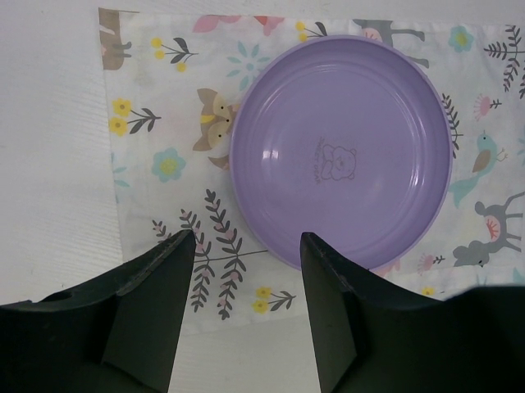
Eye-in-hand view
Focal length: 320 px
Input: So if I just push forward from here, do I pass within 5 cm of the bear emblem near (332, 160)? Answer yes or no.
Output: no
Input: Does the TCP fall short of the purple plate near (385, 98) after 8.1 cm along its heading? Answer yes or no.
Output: yes
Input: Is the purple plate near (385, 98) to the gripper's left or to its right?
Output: right
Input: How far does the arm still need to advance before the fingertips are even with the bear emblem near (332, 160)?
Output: about 12.5 cm
